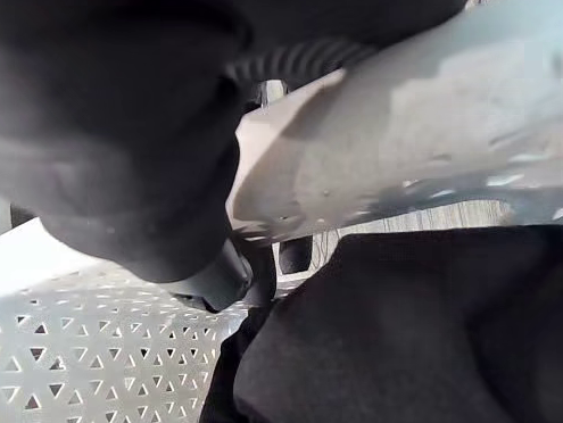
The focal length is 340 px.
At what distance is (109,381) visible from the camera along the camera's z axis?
18.8 centimetres

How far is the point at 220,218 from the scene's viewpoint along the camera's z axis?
76 mm

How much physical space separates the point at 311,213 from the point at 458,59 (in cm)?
5.1

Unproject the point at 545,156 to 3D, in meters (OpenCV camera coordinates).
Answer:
(0.052, -0.011, 0.066)

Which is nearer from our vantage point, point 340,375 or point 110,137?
point 110,137

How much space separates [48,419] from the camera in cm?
16.2

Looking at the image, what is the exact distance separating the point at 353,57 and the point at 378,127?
14mm

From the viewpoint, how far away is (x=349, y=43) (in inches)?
2.38

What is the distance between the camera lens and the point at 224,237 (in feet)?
0.272

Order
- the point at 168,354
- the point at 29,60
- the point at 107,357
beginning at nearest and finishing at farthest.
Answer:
the point at 29,60, the point at 107,357, the point at 168,354

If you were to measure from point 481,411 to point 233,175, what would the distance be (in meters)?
0.077

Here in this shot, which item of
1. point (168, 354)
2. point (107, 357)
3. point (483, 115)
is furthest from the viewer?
point (168, 354)

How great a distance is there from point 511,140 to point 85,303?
0.645 ft

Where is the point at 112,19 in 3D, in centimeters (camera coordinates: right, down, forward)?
(-1.8, -2.1, 3.8)

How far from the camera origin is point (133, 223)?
61mm

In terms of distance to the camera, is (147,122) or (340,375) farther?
(340,375)

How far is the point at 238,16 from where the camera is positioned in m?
0.047

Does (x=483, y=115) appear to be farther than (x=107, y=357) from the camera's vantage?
No

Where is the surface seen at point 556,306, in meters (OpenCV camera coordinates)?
(0.068, 0.024, 0.082)

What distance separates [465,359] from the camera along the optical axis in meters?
0.081

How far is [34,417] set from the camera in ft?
0.518

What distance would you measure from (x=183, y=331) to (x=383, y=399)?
17.6 cm
